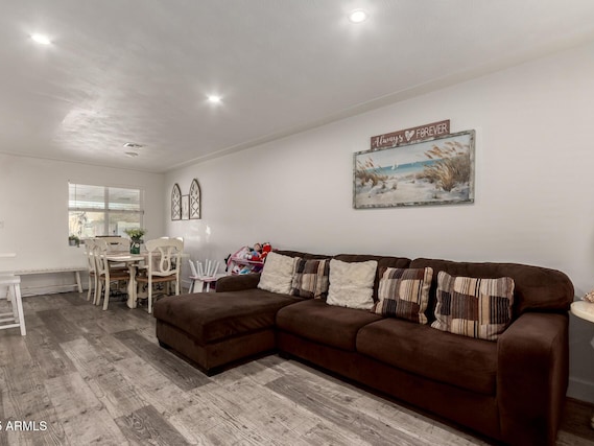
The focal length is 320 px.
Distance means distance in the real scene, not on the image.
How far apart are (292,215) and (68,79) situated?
256 cm

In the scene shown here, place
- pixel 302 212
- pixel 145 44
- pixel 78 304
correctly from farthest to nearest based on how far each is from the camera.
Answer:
pixel 78 304 > pixel 302 212 > pixel 145 44

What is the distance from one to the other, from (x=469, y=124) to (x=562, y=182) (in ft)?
2.63

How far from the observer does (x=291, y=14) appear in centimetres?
185

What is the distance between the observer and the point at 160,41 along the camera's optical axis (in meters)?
2.12

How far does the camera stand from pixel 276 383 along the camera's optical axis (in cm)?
242

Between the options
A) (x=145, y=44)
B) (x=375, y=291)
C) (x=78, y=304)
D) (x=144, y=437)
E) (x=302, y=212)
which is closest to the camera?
(x=144, y=437)

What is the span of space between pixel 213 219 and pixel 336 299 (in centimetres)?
334

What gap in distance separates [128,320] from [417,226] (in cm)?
359

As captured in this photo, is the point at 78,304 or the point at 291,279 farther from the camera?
the point at 78,304

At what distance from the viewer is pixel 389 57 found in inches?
90.6

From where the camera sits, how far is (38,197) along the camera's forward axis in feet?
18.5

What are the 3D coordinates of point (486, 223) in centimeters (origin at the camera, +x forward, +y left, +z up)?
(254, -152, 0)

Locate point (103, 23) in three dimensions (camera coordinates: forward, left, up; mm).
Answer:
(1952, 1136, 1176)

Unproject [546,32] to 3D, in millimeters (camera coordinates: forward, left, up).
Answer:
(1977, -1558, 1185)

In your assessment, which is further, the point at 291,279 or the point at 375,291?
the point at 291,279

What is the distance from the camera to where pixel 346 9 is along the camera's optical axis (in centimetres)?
180

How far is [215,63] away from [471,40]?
1757 mm

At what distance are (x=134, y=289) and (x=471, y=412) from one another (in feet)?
14.6

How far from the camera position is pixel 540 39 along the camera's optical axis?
2045 millimetres

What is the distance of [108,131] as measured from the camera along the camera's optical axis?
4072mm

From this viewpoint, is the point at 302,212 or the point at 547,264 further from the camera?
the point at 302,212

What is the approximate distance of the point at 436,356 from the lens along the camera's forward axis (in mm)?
1858
